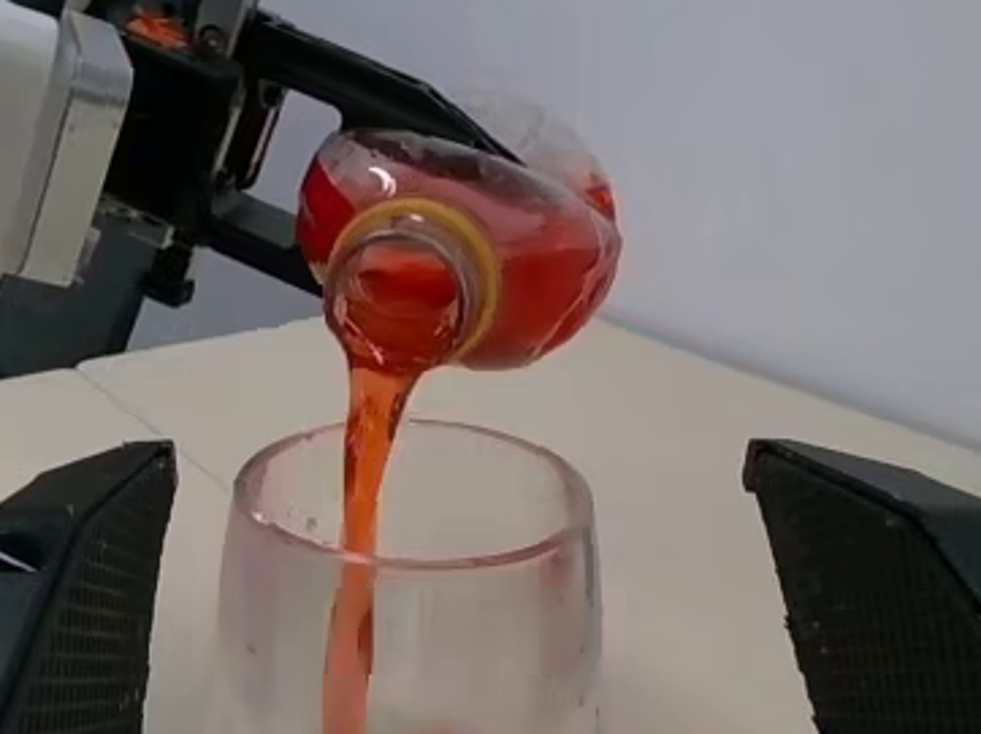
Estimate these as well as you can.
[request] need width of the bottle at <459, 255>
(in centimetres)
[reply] Approximately 4.1 centimetres.
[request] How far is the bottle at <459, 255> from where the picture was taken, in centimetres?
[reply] Approximately 18.0 centimetres.
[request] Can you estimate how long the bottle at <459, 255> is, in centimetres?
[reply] Approximately 6.1 centimetres.
